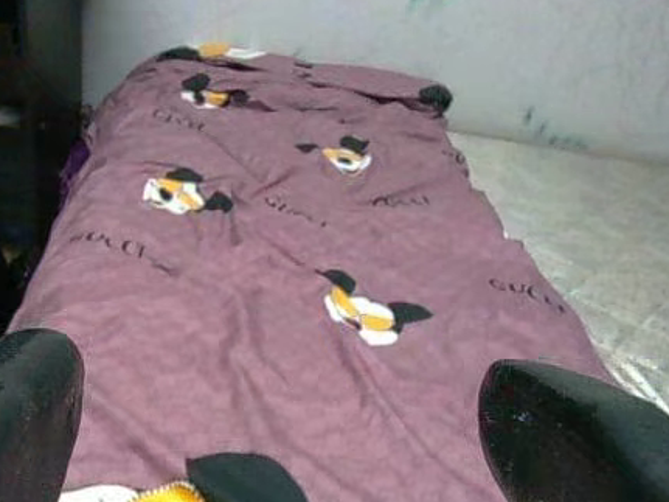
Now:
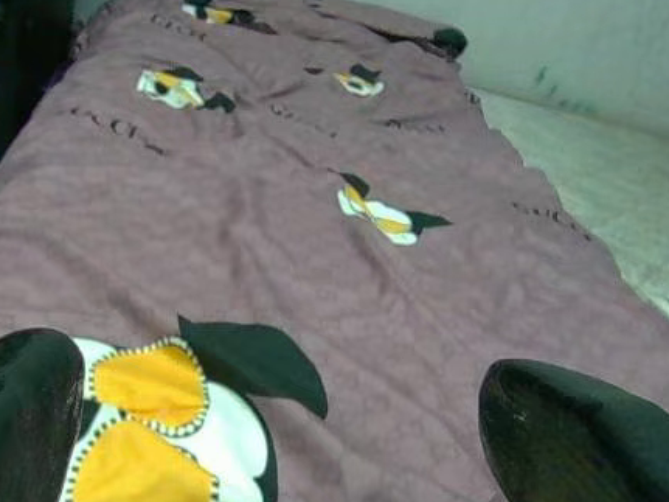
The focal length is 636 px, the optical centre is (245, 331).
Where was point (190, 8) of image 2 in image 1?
[188, 94]
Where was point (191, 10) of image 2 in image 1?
[189, 96]
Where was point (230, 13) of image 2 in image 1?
[226, 94]
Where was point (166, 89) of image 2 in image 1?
[170, 195]
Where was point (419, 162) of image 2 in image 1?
[404, 244]
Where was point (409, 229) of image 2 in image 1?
[391, 325]
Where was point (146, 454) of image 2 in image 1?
out of view
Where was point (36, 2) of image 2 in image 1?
[49, 103]
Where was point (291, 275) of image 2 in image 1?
[282, 396]
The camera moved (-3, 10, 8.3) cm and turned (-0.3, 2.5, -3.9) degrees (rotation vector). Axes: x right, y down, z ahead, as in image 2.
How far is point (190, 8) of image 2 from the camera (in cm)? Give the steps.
In image 1: (188, 94)
Lens distortion: small
Corrected for the turn = (188, 94) rotated by (0.3, -2.5, 3.9) degrees = (176, 85)
Disparity in y = 85 - 8 = 77 px
Pixels from centre = 85 - 331 = -246 px
Depth = (focal length * move down - pixels from centre * move ahead) / disparity = (636 * 10 - (-246) * 8.3) / 77 = (6360 - (-2041.8)) / 77 = 8401.8 / 77 = 109.1 cm
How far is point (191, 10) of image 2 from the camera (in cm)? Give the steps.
In image 1: (189, 96)
Lens distortion: small
Corrected for the turn = (189, 96) rotated by (0.3, -2.5, 3.9) degrees = (177, 87)
Disparity in y = 87 - 10 = 77 px
Pixels from centre = 87 - 331 = -244 px
Depth = (focal length * move down - pixels from centre * move ahead) / disparity = (636 * 10 - (-244) * 8.3) / 77 = (6360 - (-2025.2)) / 77 = 8385.2 / 77 = 108.9 cm
